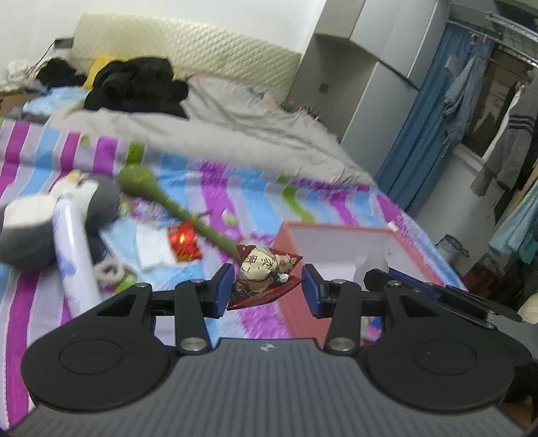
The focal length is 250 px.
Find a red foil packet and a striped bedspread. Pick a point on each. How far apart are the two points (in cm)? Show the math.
Red foil packet: pixel (182, 235), depth ≈ 52.0 cm
Striped bedspread: pixel (247, 205), depth ≈ 70.5 cm
Difference across the image ≈ 14.5 cm
Depth difference = 70.5 - 52.0 = 18.5 cm
Straight-line distance = √(difference across the image² + depth difference²) = √(14.5² + 18.5²) = 23.5 cm
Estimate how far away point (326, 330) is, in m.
0.325
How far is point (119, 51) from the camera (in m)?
1.336
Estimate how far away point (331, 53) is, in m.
1.979
